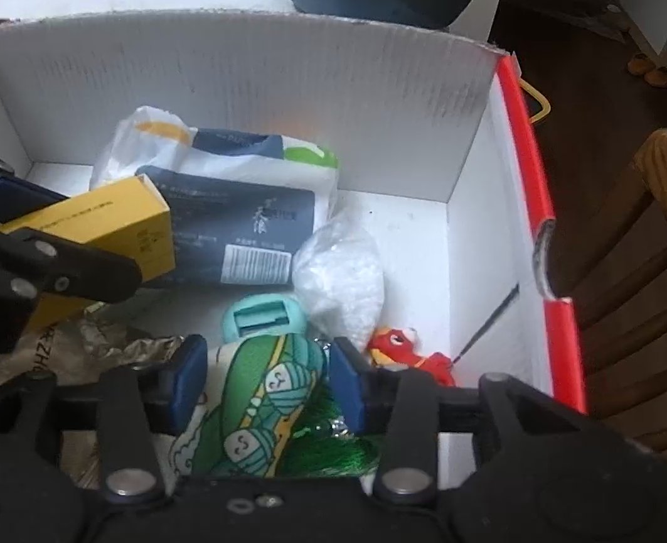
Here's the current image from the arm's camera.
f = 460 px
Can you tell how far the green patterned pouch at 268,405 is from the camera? Depth: 166 mm.
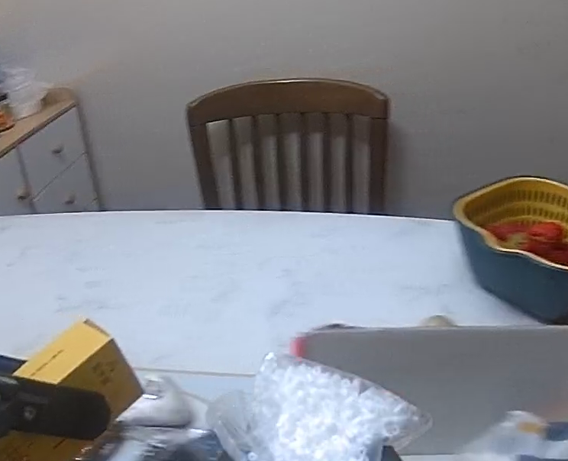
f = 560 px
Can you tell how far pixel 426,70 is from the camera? Depth: 1267 mm.
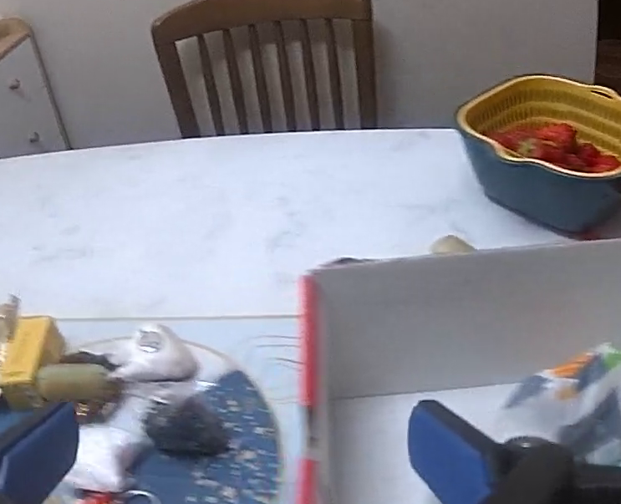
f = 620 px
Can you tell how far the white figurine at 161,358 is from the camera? Depth: 424 mm.
